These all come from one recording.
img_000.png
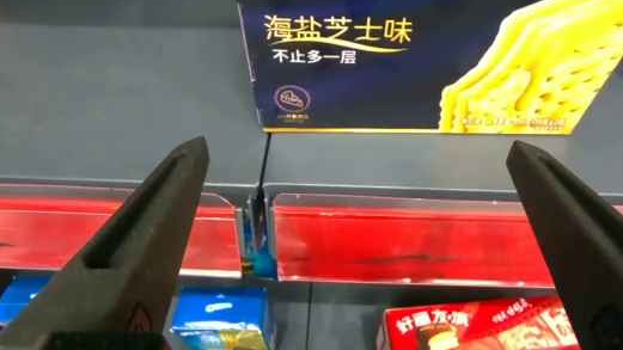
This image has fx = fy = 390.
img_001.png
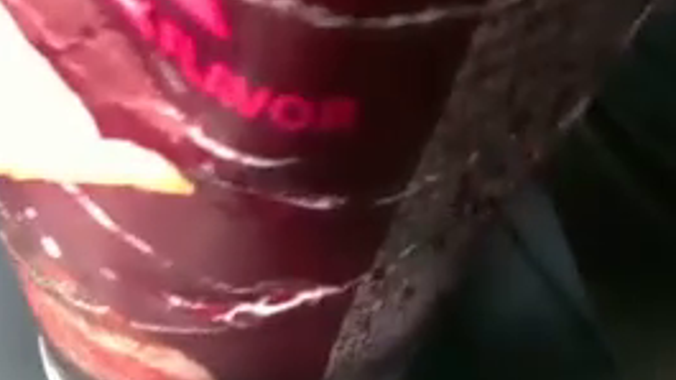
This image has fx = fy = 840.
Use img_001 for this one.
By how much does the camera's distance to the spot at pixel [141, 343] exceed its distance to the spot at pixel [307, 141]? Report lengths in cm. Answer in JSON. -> {"result_cm": 2.9}
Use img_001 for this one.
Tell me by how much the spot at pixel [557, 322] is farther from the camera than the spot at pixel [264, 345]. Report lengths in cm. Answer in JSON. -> {"result_cm": 8.6}
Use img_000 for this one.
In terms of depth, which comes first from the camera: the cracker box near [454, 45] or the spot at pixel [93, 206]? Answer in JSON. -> {"result": "cracker box near [454, 45]"}
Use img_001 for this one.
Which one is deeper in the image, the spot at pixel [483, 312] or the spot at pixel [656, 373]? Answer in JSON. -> {"result": "spot at pixel [483, 312]"}
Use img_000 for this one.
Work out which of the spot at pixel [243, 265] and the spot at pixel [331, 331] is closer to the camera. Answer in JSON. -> {"result": "spot at pixel [243, 265]"}
